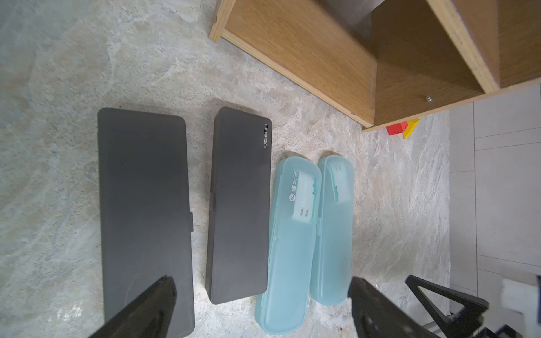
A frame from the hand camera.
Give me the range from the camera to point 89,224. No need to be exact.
16 cm
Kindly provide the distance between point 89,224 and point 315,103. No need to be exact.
31 cm
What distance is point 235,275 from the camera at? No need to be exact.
20 cm
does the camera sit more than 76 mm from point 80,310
Yes
